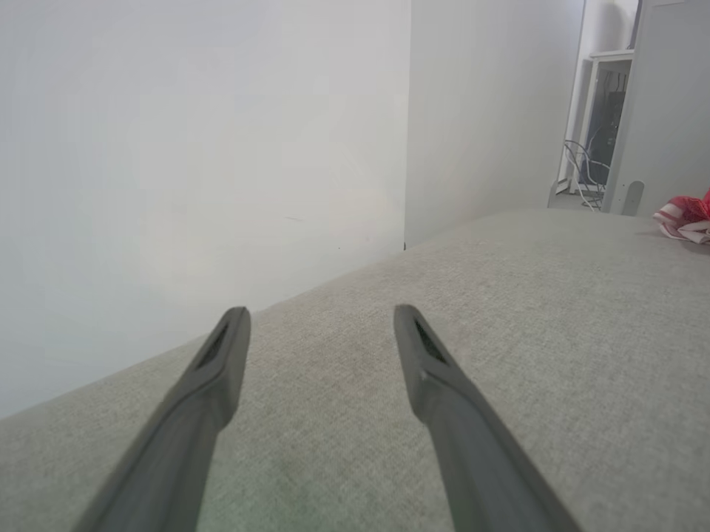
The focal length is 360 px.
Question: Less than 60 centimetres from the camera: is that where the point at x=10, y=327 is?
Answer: yes

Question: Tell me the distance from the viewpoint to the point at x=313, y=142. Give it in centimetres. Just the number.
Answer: 47.4

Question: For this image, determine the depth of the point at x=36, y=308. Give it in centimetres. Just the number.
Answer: 28.7

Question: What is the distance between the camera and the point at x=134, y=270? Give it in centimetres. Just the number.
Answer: 34.3

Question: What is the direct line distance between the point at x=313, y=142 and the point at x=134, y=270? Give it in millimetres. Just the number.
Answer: 267

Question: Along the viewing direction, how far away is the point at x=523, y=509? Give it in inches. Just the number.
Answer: 2.1

